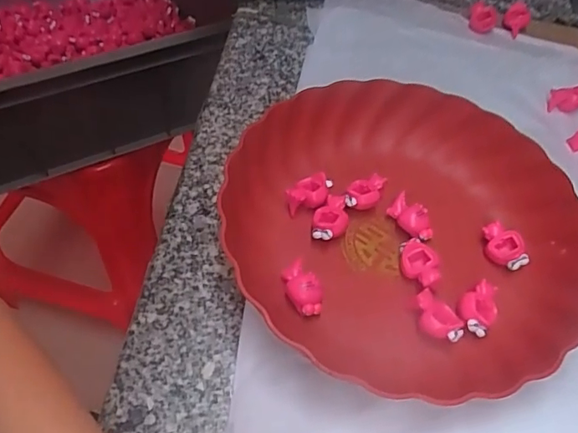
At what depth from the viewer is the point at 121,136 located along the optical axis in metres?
0.71

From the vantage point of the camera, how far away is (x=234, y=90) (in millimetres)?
473

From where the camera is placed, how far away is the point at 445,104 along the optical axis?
1.356 feet

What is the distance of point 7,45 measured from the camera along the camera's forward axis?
2.392 feet

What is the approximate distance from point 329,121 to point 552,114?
22.5cm

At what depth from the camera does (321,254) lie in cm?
37.3

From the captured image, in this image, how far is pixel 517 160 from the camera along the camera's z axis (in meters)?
0.40

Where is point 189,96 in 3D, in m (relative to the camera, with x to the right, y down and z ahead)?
(-0.137, -0.165, 0.703)

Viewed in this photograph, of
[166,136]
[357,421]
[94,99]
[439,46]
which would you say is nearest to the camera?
[357,421]

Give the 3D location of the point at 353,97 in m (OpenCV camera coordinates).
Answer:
(0.051, -0.095, 0.413)

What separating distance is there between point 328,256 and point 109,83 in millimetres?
409

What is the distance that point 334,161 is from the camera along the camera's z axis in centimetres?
42.2

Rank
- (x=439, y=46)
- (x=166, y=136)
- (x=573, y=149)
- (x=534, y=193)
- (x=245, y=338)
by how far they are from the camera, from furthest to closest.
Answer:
(x=166, y=136), (x=439, y=46), (x=573, y=149), (x=534, y=193), (x=245, y=338)

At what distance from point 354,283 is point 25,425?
21.3cm

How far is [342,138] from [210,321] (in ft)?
0.59

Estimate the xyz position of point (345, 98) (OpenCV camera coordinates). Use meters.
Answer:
(0.045, -0.094, 0.412)

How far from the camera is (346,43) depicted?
0.51 meters

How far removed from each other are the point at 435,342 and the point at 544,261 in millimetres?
106

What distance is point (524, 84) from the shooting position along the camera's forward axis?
0.50 m

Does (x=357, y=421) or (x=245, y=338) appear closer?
(x=357, y=421)

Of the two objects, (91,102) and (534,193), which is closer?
(534,193)

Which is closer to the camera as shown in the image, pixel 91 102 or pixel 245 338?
pixel 245 338

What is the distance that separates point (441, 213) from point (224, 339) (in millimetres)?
198
